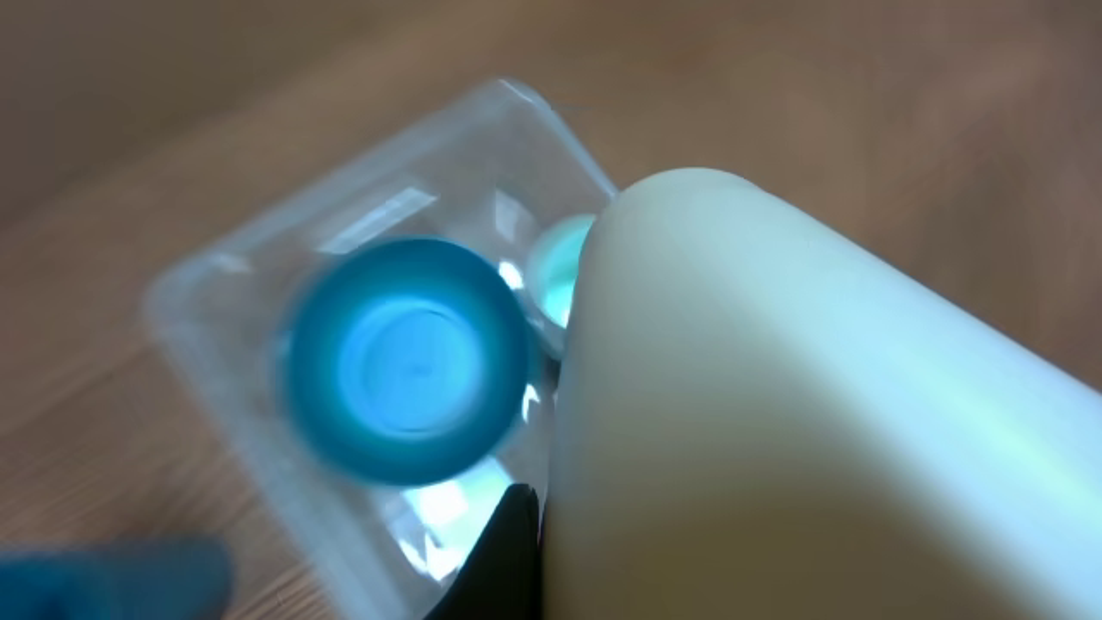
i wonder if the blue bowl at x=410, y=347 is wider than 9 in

No.

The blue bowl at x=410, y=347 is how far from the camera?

43.1 cm.

